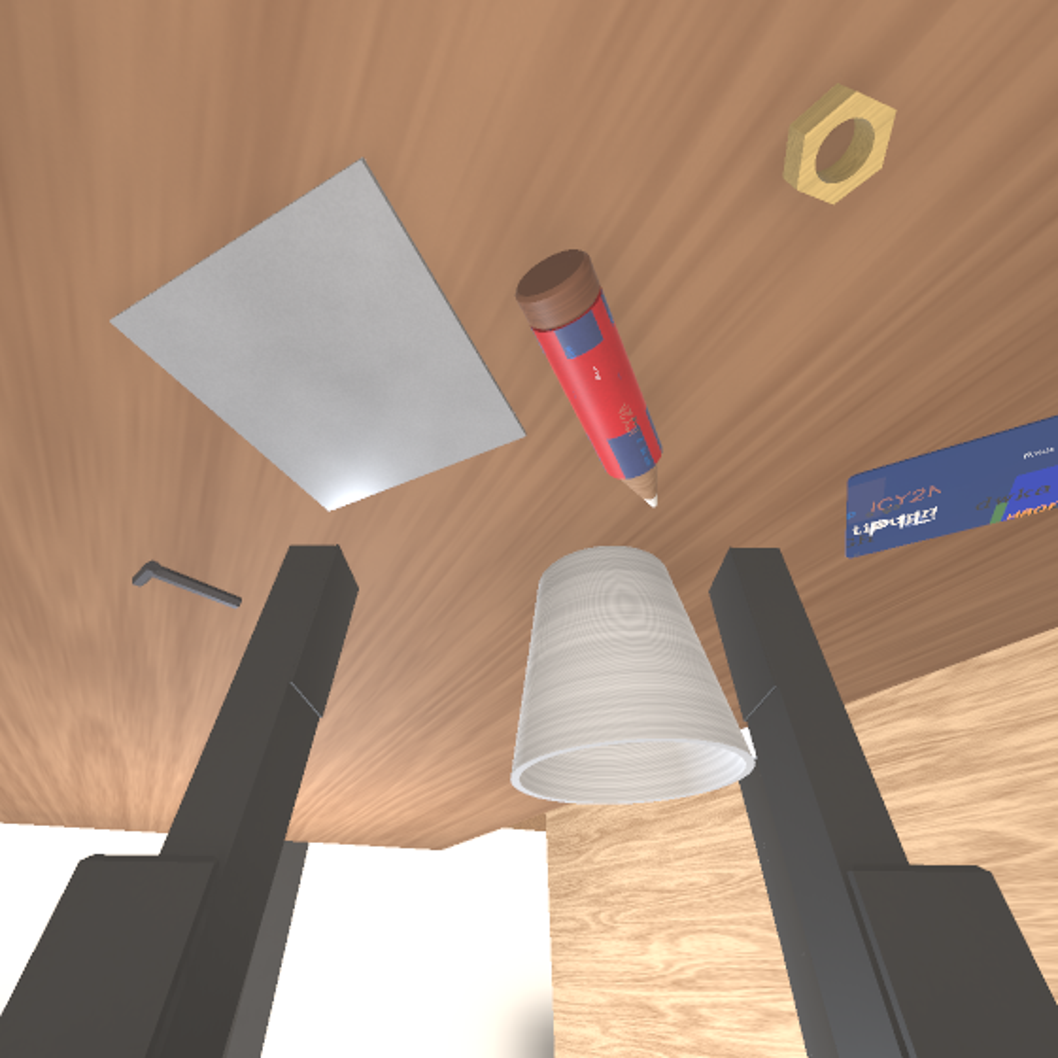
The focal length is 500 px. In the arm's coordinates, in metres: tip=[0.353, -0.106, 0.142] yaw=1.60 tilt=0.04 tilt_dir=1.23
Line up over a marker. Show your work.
Marker: at (592, 365)
Spot straight below the gripper: (529, 442)
Error right in the picture ≈ 0.015 m
Error up in the picture ≈ 0.040 m
Picture right, in the arm's axes = (cos(yaw), sin(yaw)) = (cos(1.60), sin(1.60)) = (-0.029, 1.000)
Picture up, in the arm's axes = (-sin(yaw), cos(yaw)) = (-1.000, -0.029)
Move = error right × picture right + error up × picture up = 0.015 × (-0.029, 1.000) + 0.040 × (-1.000, -0.029) = (-0.040, 0.014) m
New position = tip + move = (0.353, -0.106) + (-0.040, 0.014) = (0.313, -0.092) m
Distance to move = √((-0.040)² + 0.014²) = 0.042 m
Already lined up (within 0.02 m)? 0.042 ≥ 0.02, so no
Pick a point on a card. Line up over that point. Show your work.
Card: at (955, 488)
Spot straight below the gripper: (529, 442)
Error right in the picture ≈ 0.155 m
Error up in the picture ≈ -0.024 m
Picture right, in the arm's axes = (cos(yaw), sin(yaw)) = (cos(1.60), sin(1.60)) = (-0.029, 1.000)
Picture up, in the arm's axes = (-sin(yaw), cos(yaw)) = (-1.000, -0.029)
Move = error right × picture right + error up × picture up = 0.155 × (-0.029, 1.000) + (-0.024) × (-1.000, -0.029) = (0.020, 0.156) m
New position = tip + move = (0.353, -0.106) + (0.020, 0.156) = (0.373, 0.050) m
Distance to move = √(0.020² + 0.156²) = 0.157 m
Already lined up (within 0.02 m)? 0.157 ≥ 0.02, so no
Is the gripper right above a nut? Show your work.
Nut: at (856, 153)
Spot straight below the gripper: (529, 442)
Error right in the picture ≈ 0.066 m
Error up in the picture ≈ 0.078 m
Picture right, in the arm's axes = (cos(yaw), sin(yaw)) = (cos(1.60), sin(1.60)) = (-0.029, 1.000)
Picture up, in the arm's axes = (-sin(yaw), cos(yaw)) = (-1.000, -0.029)
Move = error right × picture right + error up × picture up = 0.066 × (-0.029, 1.000) + 0.078 × (-1.000, -0.029) = (-0.080, 0.064) m
New position = tip + move = (0.353, -0.106) + (-0.080, 0.064) = (0.273, -0.042) m
Distance to move = √((-0.080)² + 0.064²) = 0.102 m
Lined up (within 0.02 m)? 0.102 ≥ 0.02, so no
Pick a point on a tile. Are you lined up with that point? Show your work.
Tile: at (329, 346)
Spot straight below the gripper: (529, 442)
Error right in the picture ≈ -0.053 m
Error up in the picture ≈ 0.036 m
Picture right, in the arm's axes = (cos(yaw), sin(yaw)) = (cos(1.60), sin(1.60)) = (-0.029, 1.000)
Picture up, in the arm's axes = (-sin(yaw), cos(yaw)) = (-1.000, -0.029)
Move = error right × picture right + error up × picture up = -0.053 × (-0.029, 1.000) + 0.036 × (-1.000, -0.029) = (-0.034, -0.054) m
New position = tip + move = (0.353, -0.106) + (-0.034, -0.054) = (0.319, -0.160) m
Distance to move = √((-0.034)² + (-0.054)²) = 0.064 m
Lined up (within 0.02 m)? 0.064 ≥ 0.02, so no
